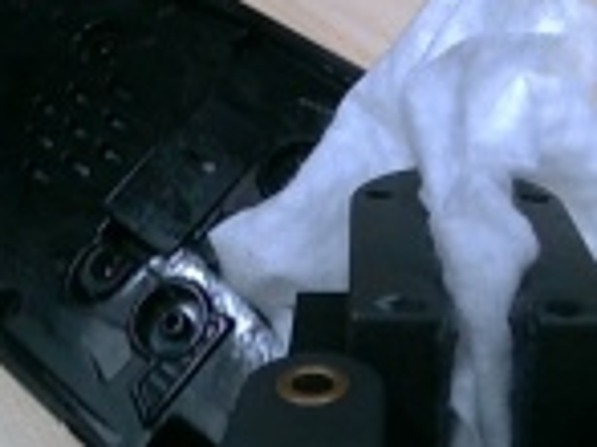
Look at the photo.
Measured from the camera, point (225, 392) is 100mm away.
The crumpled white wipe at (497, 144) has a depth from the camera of 86mm.
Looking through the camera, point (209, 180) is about 131mm away.
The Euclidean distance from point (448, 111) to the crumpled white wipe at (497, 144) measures 6mm.
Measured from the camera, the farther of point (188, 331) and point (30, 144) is point (30, 144).
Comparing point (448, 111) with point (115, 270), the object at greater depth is point (115, 270).
